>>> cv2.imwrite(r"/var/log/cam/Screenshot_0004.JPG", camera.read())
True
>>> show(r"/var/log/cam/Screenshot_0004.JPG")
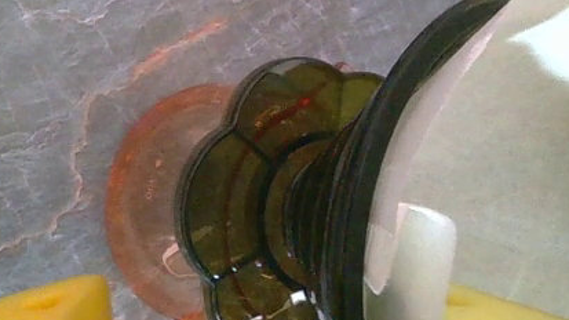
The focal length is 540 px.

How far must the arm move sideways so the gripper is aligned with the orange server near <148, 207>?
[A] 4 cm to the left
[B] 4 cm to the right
A

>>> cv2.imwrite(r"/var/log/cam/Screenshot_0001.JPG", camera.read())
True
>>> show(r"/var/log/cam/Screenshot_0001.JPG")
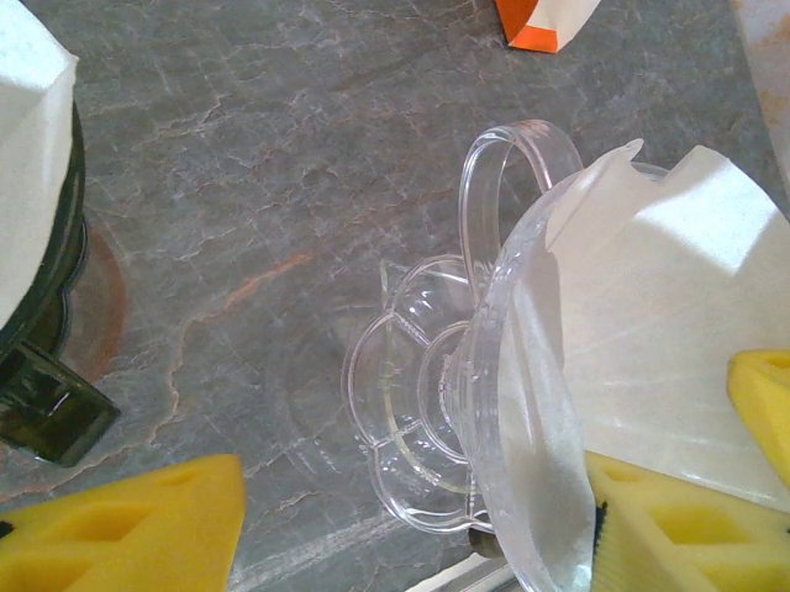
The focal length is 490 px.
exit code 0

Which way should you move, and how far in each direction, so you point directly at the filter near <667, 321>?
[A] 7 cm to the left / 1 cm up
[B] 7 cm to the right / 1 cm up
B

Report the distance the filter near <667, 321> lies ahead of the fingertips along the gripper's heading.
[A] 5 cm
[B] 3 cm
A

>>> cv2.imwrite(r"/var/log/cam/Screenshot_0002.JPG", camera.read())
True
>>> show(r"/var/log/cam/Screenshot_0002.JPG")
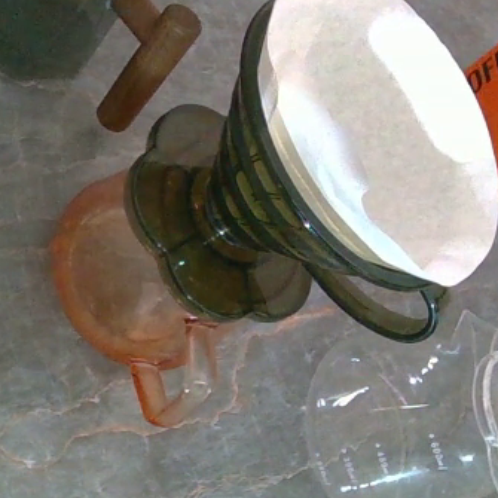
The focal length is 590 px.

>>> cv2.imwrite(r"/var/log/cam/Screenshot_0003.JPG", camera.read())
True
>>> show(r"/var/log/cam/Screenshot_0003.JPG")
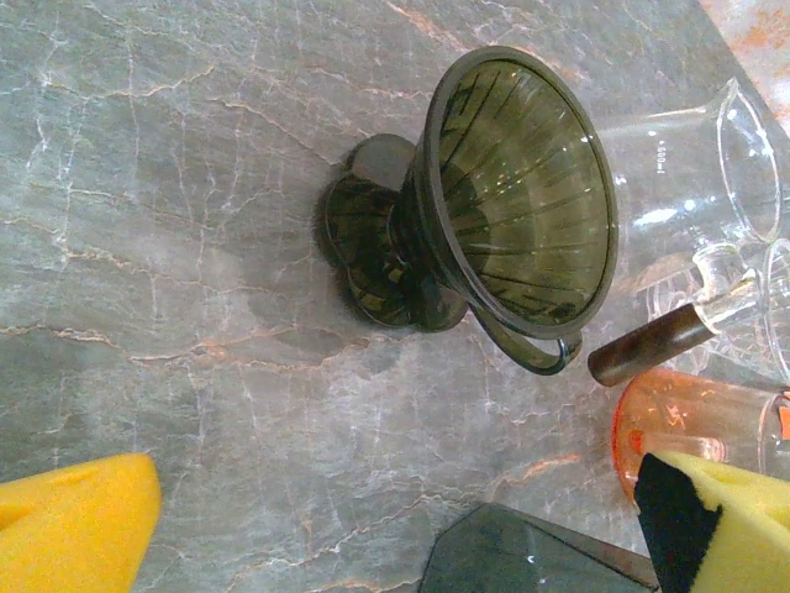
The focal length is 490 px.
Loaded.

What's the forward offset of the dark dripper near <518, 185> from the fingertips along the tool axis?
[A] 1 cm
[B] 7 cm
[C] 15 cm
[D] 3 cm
C

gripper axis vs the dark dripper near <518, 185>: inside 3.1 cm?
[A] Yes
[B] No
B

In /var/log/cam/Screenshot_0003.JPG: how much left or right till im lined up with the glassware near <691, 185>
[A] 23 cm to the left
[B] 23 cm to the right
B

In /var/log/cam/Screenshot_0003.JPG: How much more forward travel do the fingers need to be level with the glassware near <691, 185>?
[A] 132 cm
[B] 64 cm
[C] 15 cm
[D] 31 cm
D

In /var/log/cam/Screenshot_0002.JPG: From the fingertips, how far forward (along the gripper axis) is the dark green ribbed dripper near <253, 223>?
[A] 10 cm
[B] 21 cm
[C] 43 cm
A

